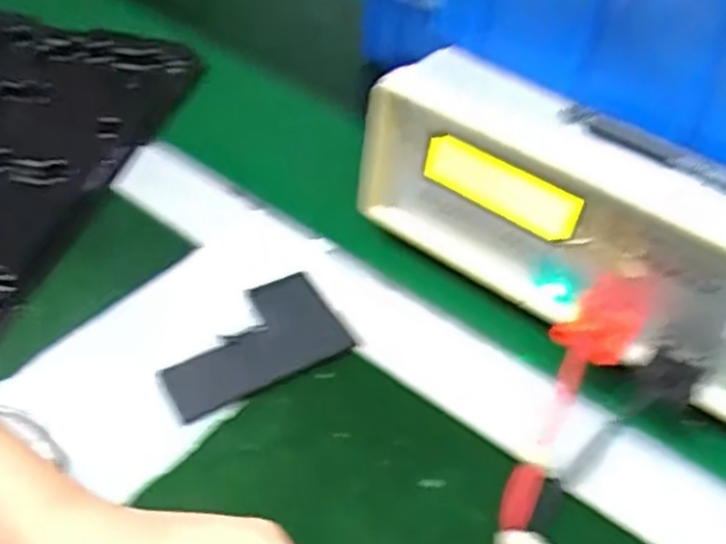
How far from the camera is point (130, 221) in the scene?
17.02 inches

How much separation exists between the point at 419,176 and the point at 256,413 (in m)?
0.162

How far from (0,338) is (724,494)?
1.121 feet

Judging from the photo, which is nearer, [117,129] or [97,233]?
[97,233]

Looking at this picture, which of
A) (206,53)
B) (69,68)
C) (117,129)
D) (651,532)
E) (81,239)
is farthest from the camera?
(206,53)

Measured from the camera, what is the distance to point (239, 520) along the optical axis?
0.238 meters

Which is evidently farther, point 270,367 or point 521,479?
point 270,367

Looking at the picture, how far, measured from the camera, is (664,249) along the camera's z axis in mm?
330

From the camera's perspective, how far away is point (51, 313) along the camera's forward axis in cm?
36.2

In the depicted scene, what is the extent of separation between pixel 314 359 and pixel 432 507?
0.094m

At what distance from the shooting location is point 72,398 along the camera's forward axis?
0.457 meters

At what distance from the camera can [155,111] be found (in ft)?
2.168

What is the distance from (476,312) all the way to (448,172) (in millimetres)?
81

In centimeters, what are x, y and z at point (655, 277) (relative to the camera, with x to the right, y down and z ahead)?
(13.8, 0.3, 34.1)

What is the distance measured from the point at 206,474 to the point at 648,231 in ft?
0.742

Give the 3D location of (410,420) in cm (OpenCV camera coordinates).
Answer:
(2.3, 7.2, 35.0)

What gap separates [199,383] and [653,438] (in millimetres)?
212

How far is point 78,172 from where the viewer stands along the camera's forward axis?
1.471 ft

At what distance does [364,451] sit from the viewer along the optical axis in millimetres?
330

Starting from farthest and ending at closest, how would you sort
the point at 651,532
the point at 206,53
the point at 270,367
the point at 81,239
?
the point at 206,53
the point at 81,239
the point at 270,367
the point at 651,532

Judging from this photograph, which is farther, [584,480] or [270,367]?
[270,367]

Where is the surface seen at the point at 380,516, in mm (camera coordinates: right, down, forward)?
(8, 106, 311)

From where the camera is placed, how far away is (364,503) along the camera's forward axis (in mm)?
313
